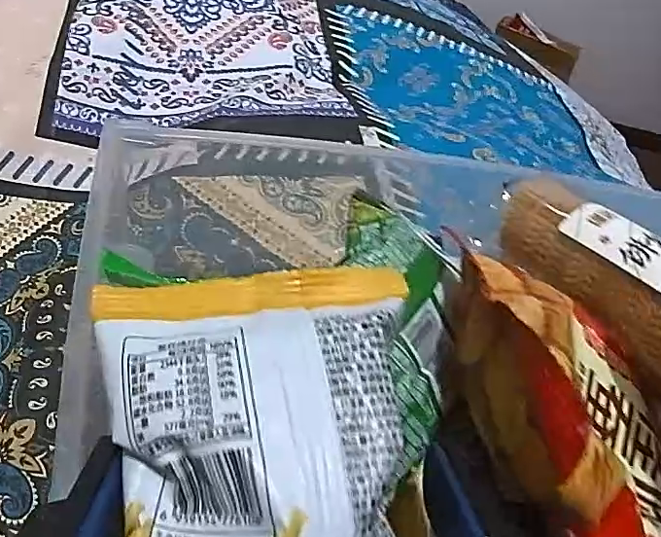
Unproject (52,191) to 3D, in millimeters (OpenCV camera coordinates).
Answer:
(-127, -37, 253)

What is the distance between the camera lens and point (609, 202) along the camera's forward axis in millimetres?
230

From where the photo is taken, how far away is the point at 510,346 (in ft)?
0.355

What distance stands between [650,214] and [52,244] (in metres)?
0.262

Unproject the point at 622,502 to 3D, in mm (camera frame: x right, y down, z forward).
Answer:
(54, 42, 94)

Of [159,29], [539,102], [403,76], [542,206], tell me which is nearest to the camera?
[542,206]

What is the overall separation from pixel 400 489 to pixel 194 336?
0.047 m

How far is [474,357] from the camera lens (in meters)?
0.115

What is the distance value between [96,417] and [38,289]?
130mm

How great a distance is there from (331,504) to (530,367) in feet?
0.142

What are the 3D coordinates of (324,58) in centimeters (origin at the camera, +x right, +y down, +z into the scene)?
(-0.3, -13.1, 35.9)

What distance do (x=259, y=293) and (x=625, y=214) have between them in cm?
18.4

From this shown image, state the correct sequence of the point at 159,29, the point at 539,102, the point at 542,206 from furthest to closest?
the point at 539,102 > the point at 159,29 > the point at 542,206

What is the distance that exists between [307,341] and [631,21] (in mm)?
1847

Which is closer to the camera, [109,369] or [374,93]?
[109,369]

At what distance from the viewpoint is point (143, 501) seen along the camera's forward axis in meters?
0.092

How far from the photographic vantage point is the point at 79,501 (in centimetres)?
8.4

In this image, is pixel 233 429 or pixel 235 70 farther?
pixel 235 70

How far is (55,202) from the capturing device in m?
0.251

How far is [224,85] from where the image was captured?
319 millimetres

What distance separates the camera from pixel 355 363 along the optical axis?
0.106m

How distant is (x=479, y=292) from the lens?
11.8 cm

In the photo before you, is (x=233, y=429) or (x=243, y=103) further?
(x=243, y=103)
